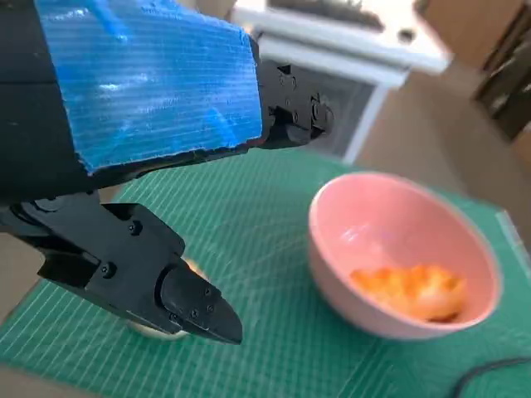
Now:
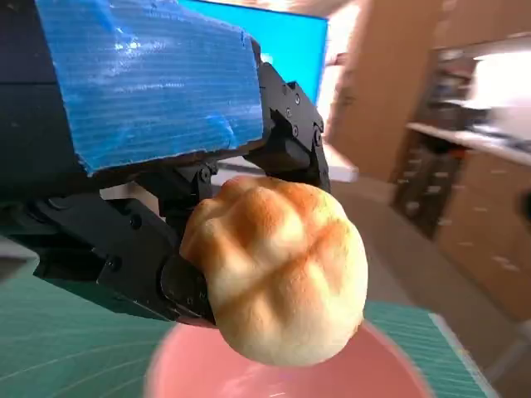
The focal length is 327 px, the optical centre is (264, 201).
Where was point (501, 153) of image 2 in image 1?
out of view
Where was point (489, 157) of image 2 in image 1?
out of view
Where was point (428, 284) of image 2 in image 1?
[490, 188]
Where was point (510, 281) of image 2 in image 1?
out of view
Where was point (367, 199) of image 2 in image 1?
[447, 90]
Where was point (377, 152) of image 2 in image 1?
[477, 32]
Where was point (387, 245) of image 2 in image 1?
[457, 143]
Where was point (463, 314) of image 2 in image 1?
[518, 221]
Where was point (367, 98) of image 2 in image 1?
out of view
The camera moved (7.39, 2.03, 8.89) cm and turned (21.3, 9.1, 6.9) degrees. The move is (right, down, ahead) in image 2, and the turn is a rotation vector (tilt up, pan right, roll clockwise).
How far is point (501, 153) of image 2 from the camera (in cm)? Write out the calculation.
Same point in image 1: out of view, so can't triangulate
Estimated depth ≈ 199.5 cm
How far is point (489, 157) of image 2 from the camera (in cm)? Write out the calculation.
Same point in image 1: out of view, so can't triangulate
Estimated depth ≈ 208.8 cm
